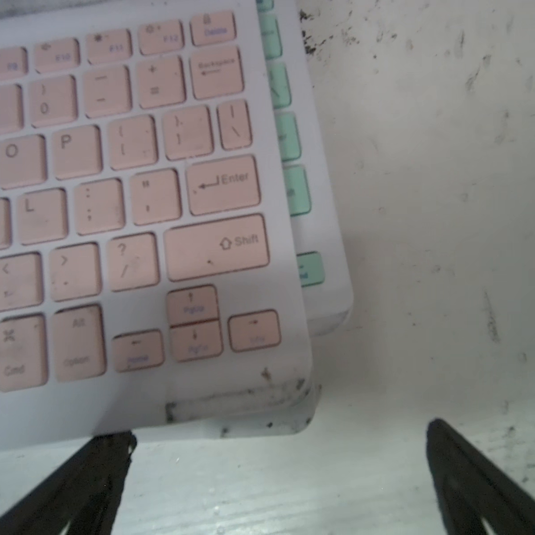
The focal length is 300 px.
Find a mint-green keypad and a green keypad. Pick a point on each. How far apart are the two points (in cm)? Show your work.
Mint-green keypad: pixel (295, 173), depth ≈ 9.8 cm
Green keypad: pixel (286, 121), depth ≈ 10.1 cm
Offset across the image ≈ 1.7 cm
Depth offset = 10.1 − 9.8 = 0.3 cm
Distance = √(offset across the image² + depth offset²) = √(1.7² + 0.3²) = 1.7 cm
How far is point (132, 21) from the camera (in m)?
0.100
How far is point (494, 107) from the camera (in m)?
0.151
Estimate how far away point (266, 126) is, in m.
0.095
